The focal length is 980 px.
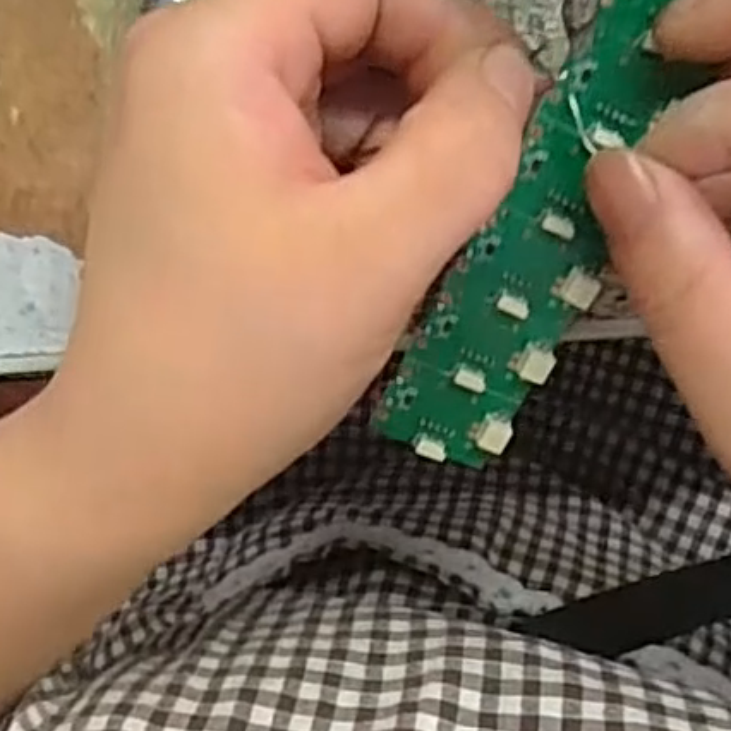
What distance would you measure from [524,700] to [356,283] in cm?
12.5

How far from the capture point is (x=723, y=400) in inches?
7.22

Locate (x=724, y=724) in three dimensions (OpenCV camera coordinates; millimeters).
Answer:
(86, 87, 231)

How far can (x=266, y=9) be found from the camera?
0.163 meters

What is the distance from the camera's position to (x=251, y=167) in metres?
0.163

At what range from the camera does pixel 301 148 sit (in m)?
0.171

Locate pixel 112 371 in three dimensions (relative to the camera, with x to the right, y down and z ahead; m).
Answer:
(-0.044, 0.001, 0.175)

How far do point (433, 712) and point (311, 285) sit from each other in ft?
0.389

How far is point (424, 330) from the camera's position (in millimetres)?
216

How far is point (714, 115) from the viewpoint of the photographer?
0.563ft

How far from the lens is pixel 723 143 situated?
171mm

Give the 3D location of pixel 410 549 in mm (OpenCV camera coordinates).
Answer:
(17, 68, 360)

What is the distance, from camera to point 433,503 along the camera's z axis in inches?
15.99

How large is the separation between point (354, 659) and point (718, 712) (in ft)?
0.298

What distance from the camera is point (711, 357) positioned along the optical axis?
0.181 metres
